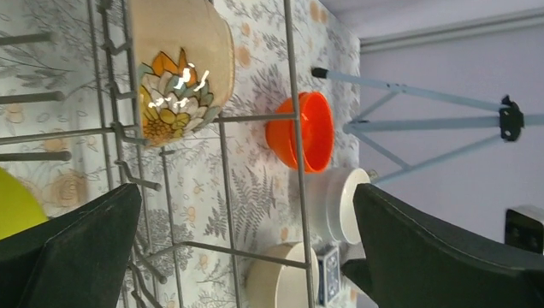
Checking point column 332, row 207 against point column 529, row 92, the farther from the camera turns out to be point column 529, row 92.
The camera is separated from point column 146, row 200 by 347 mm.
The segment joining point column 332, row 207 and point column 146, row 200 has a length of 284 mm.
Looking through the camera, point column 209, row 56 is about 211 mm away.
